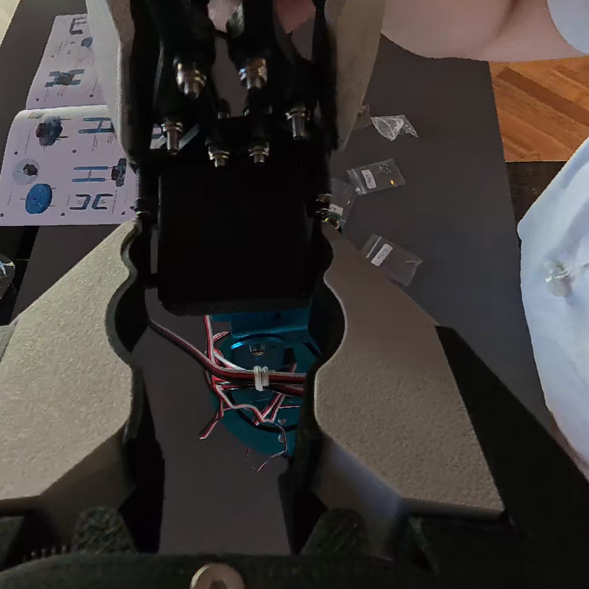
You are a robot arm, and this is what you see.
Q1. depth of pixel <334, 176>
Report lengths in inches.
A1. 23.1in

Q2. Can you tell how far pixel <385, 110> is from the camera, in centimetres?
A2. 62.2cm

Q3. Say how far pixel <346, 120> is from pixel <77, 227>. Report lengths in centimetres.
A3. 55.5cm

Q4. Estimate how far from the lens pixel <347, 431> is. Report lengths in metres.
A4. 0.075m

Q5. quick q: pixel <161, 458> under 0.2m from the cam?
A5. Nope

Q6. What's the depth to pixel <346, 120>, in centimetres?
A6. 10.6cm

